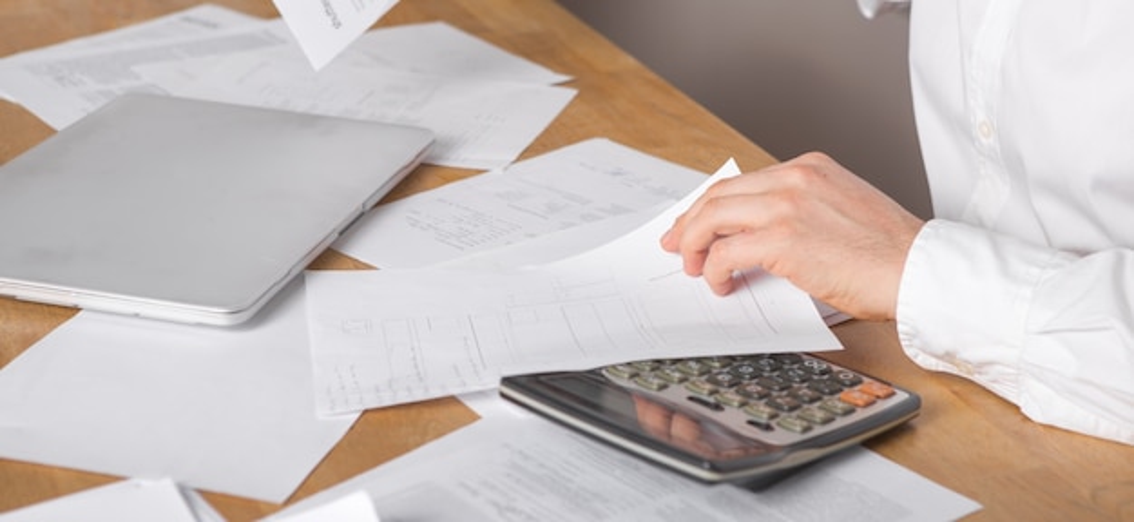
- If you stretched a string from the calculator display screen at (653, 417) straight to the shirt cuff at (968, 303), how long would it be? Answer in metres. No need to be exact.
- approx. 0.18 m
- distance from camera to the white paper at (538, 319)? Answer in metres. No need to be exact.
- approx. 1.09 m
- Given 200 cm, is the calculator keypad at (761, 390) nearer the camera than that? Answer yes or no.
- yes
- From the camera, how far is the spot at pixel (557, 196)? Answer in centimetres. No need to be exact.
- approx. 129 cm
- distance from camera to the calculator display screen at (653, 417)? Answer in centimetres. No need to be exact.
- approx. 98 cm
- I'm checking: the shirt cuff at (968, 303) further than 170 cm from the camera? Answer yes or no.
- no
